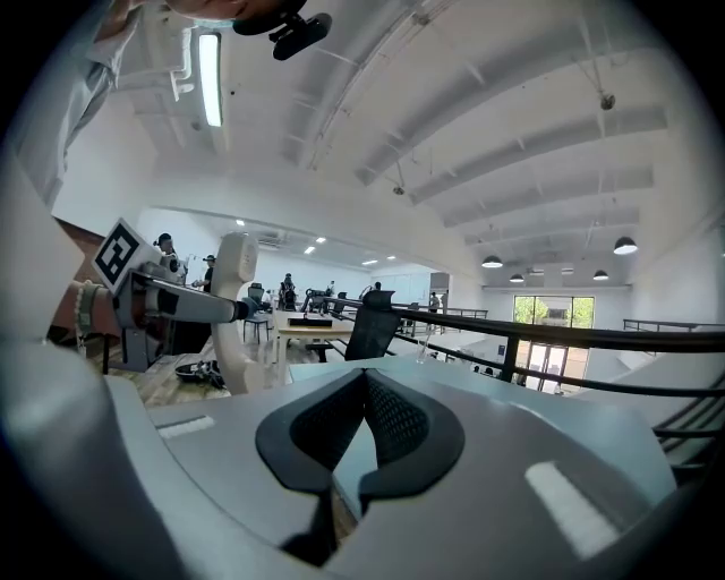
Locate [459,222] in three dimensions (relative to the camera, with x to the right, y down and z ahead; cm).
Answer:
(283.9, -189.1, 460.0)

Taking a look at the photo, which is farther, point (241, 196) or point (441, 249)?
point (441, 249)

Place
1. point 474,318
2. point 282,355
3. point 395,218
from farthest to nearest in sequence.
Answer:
point 395,218
point 282,355
point 474,318

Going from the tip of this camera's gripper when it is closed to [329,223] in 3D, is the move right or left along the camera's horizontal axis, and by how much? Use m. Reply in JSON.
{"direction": "left", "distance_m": 0.741}

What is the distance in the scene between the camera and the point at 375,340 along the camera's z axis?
126.1 cm

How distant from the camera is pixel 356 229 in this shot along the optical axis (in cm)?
367.5

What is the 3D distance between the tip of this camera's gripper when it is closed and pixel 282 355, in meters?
1.431

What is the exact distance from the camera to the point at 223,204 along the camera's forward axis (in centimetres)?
231.4

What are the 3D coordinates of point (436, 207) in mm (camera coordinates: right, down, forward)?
(2050, -2223, 4444)

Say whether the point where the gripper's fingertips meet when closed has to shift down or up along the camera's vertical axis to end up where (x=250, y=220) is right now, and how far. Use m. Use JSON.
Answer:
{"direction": "up", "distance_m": 1.223}

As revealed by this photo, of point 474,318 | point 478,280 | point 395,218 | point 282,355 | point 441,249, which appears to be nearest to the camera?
point 474,318

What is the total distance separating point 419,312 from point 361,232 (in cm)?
293.2

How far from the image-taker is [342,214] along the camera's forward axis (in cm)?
349.6

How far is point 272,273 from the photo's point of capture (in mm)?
5474

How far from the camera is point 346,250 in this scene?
5.497m

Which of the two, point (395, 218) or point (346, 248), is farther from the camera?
point (346, 248)

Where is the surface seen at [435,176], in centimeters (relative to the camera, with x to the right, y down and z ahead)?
(155.0, -241.0, 323.3)

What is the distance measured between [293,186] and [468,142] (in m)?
3.313

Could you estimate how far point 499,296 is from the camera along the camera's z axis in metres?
5.693

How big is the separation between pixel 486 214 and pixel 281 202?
5032 mm

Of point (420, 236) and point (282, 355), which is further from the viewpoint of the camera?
point (420, 236)

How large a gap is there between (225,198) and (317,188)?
5.810ft

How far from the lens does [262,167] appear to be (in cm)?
257.3

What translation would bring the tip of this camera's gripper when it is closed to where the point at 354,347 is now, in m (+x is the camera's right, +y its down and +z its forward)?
(-0.091, 0.483, 1.308)

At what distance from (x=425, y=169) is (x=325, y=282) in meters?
4.599

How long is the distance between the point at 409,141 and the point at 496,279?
5891mm

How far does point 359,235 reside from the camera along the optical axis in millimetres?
3716
